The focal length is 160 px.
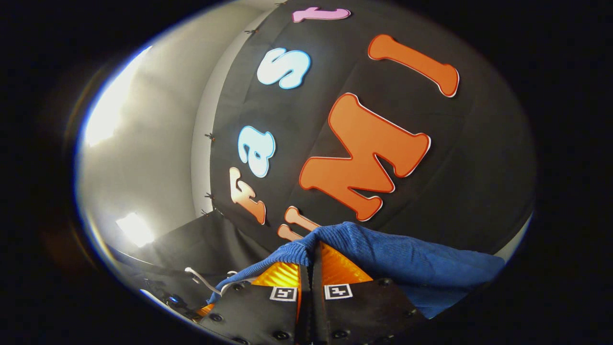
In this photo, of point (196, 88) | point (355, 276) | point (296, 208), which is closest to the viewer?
point (355, 276)

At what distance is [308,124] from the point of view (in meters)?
0.48

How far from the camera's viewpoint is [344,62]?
340 mm

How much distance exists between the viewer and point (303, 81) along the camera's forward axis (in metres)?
0.43

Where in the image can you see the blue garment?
(407,261)

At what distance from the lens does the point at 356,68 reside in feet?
1.10

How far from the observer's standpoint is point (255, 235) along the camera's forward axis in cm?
89.5

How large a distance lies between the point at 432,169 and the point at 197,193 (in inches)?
92.91

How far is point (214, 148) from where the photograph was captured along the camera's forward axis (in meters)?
0.81

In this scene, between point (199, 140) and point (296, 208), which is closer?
point (296, 208)

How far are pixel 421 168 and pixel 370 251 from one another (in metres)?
0.39

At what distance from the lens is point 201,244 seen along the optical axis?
2.405 ft

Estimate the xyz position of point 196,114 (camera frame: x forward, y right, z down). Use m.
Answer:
(1.312, -1.292, -0.814)

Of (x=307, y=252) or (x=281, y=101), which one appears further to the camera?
(x=281, y=101)

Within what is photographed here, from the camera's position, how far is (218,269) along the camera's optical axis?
2.106 ft

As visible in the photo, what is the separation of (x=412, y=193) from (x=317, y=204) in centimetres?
34.1

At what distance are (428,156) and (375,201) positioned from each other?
0.766 ft

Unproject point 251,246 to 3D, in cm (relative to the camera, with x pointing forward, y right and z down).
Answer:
(92.4, -38.6, 55.1)
